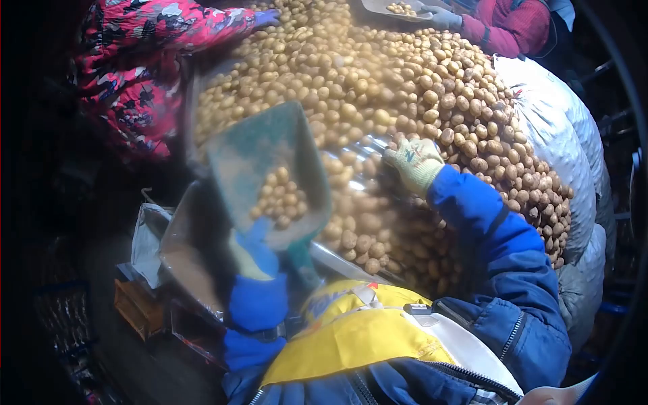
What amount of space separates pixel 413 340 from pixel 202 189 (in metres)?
0.515

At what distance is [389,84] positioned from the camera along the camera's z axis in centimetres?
40.6

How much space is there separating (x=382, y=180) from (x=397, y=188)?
0.041 m

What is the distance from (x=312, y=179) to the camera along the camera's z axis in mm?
368

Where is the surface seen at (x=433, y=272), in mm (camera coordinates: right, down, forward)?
(229, 161, 409)

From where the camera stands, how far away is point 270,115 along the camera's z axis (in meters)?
0.332

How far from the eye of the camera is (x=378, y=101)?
43.3 cm

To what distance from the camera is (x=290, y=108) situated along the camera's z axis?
1.090 ft

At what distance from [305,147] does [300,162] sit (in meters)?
0.029

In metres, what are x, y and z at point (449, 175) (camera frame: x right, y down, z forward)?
(0.194, -0.043, 0.301)

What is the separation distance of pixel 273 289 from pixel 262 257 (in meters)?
0.055

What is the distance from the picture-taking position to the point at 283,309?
31.6 cm

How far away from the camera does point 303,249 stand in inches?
13.74

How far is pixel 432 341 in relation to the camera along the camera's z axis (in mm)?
135

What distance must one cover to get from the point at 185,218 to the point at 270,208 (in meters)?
0.275

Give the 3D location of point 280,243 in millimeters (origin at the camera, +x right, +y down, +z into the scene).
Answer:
(-93, 75, 364)

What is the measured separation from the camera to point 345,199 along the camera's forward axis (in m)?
0.435
